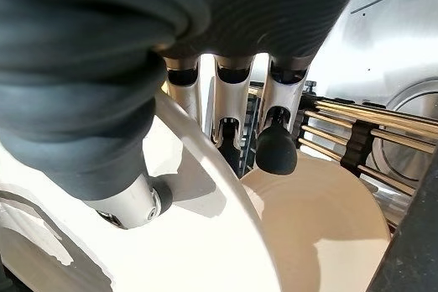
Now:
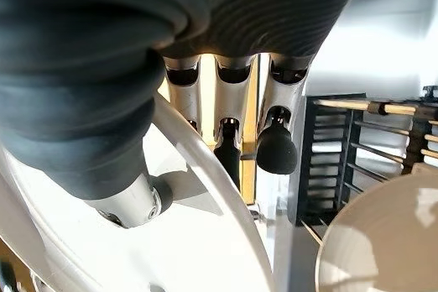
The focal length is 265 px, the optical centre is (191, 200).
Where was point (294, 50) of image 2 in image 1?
on the gripper
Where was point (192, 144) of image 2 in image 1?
moved
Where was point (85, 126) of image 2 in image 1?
on the gripper
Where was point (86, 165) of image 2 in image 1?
on the gripper
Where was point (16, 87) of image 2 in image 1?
on the gripper
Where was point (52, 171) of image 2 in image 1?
on the gripper
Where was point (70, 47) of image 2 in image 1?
on the gripper
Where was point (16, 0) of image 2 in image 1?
on the gripper
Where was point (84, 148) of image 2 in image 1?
on the gripper
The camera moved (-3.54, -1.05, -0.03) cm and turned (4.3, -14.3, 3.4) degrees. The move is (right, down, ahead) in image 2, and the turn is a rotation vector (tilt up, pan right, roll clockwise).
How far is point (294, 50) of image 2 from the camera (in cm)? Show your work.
In image 1: it moves with the camera, so can't triangulate
Estimated depth ≈ 7.7 cm
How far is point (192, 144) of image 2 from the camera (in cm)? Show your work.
In image 1: it moved, so can't triangulate
Estimated depth ≈ 7.3 cm
